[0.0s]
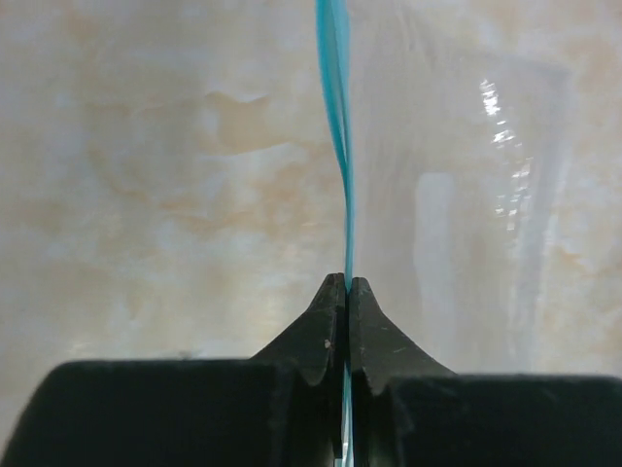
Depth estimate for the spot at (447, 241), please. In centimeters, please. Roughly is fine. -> 27 centimeters
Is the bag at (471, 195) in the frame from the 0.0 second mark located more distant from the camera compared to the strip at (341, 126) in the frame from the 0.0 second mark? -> yes
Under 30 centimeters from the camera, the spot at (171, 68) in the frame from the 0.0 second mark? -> yes
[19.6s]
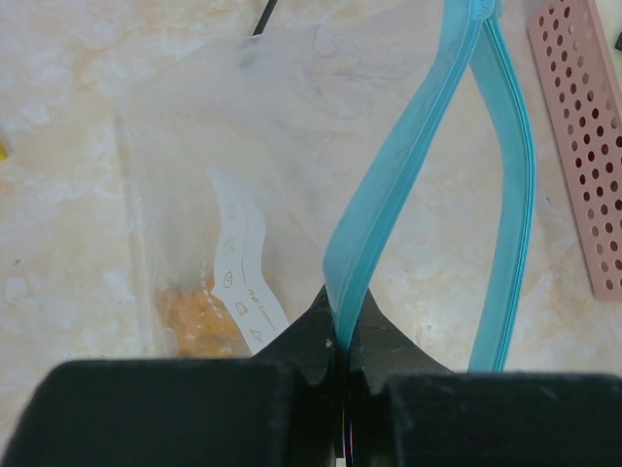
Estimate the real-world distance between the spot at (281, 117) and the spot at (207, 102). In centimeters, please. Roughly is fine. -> 6 centimeters
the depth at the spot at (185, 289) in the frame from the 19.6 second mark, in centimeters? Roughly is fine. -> 32 centimeters
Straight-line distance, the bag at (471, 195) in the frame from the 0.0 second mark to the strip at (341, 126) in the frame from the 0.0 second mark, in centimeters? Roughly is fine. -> 11 centimeters
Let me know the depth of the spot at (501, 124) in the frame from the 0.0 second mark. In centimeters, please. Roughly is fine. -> 27 centimeters
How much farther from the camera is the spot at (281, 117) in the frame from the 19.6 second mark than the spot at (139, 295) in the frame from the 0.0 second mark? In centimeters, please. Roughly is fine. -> 13 centimeters
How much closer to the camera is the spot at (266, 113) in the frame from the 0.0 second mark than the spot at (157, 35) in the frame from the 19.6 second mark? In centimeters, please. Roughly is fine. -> 14 centimeters
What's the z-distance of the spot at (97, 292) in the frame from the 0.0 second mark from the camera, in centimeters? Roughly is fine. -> 21 centimeters
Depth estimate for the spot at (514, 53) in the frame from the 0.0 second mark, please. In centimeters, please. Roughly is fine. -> 26 centimeters
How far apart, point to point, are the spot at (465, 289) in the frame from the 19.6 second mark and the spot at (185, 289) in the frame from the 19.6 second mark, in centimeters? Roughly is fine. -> 22 centimeters
